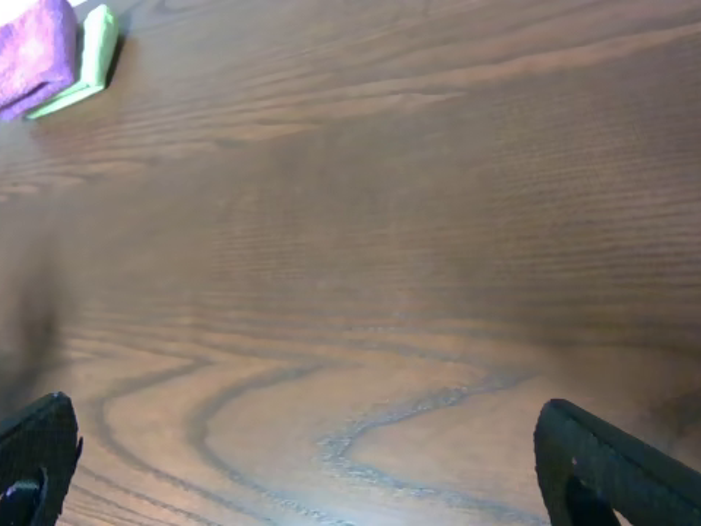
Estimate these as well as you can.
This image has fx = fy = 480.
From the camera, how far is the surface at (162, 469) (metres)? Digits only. 0.28
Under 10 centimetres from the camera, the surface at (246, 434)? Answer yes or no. No
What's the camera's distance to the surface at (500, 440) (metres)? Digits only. 0.23
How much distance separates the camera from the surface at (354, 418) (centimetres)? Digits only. 25
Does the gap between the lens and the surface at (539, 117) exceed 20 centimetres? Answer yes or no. Yes
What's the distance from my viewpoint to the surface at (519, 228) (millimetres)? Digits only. 264
